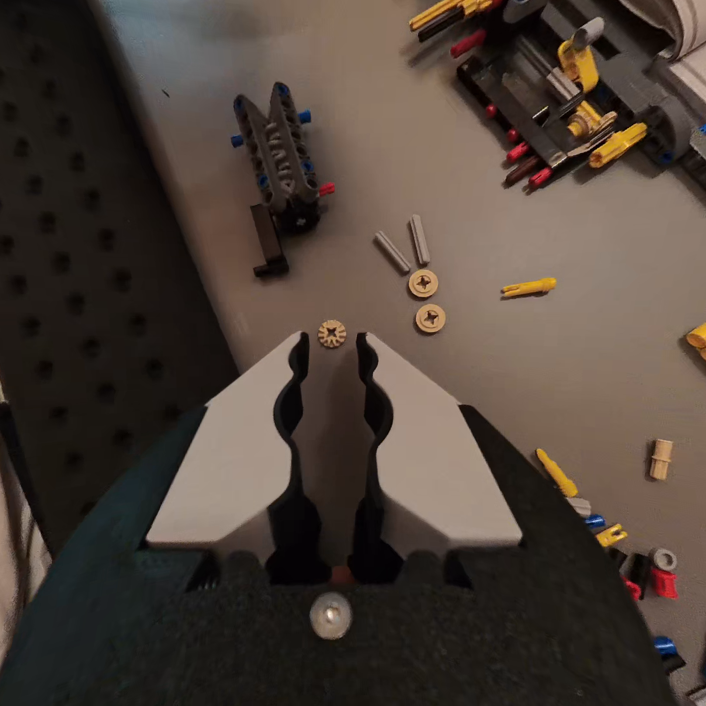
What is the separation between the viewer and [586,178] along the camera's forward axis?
0.558 ft

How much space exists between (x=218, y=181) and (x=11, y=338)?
0.395 ft

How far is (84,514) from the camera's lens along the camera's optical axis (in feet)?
0.445

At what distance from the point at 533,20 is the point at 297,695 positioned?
0.250m

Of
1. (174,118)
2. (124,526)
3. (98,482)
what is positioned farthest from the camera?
(174,118)

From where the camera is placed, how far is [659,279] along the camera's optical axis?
160 mm

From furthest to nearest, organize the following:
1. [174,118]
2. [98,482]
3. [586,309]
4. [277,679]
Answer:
1. [174,118]
2. [586,309]
3. [98,482]
4. [277,679]

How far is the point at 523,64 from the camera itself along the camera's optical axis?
18.1 cm

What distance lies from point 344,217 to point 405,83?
7.5cm

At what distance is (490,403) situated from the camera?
15.5cm

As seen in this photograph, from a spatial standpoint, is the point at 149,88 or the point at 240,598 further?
the point at 149,88

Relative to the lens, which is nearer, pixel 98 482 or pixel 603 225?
pixel 98 482

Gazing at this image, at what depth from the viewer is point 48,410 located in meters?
0.144

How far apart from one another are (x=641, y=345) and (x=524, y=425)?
0.196 ft

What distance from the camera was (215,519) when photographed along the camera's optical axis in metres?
0.063

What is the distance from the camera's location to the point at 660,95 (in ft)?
0.546

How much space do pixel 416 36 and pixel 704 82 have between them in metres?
0.130

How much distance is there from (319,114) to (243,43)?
0.061 meters

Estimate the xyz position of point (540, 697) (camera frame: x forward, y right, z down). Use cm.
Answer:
(4.1, 2.2, 4.1)

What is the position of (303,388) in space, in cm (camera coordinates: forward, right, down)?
(16.1, -2.3, 1.7)

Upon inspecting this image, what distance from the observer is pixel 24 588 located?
0.600ft

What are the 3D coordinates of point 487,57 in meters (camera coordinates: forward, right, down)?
(0.181, 0.064, -0.141)

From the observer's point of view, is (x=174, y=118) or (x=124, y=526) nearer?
(x=124, y=526)
